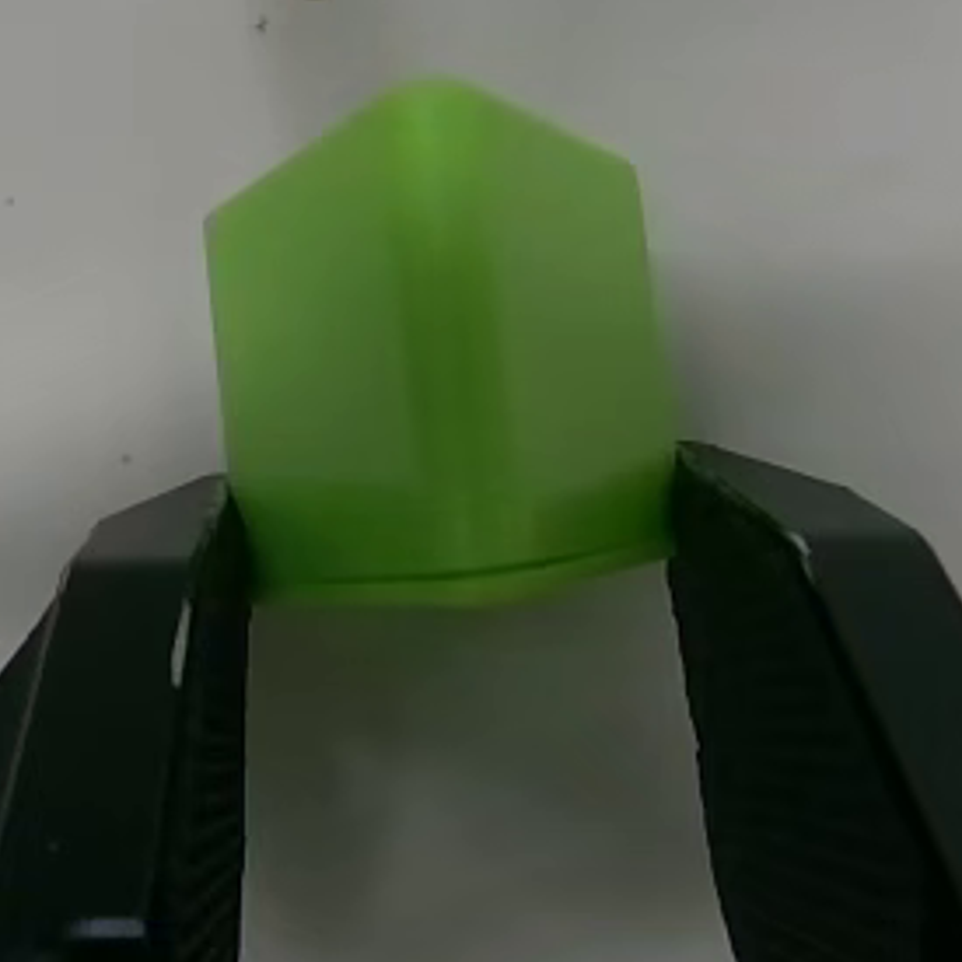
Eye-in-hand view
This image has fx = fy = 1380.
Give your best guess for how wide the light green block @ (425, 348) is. It's about 1.2 in across.
